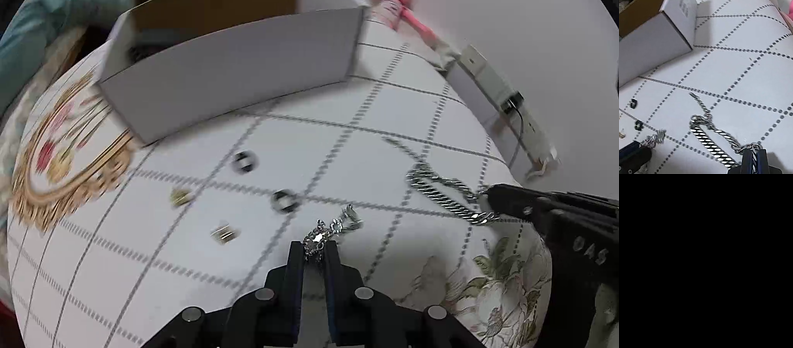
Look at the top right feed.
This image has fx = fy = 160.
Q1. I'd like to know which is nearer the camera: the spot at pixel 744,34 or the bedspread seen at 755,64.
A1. The bedspread seen at 755,64.

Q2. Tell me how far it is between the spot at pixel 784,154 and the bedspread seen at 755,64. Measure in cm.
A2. About 9.2 centimetres.

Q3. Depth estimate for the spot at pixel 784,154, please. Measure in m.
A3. About 0.111 metres.

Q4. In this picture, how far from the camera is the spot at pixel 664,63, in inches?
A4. About 8.9 inches.

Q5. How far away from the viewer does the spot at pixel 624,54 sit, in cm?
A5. About 19.9 centimetres.

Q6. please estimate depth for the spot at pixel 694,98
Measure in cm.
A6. About 17.5 centimetres.

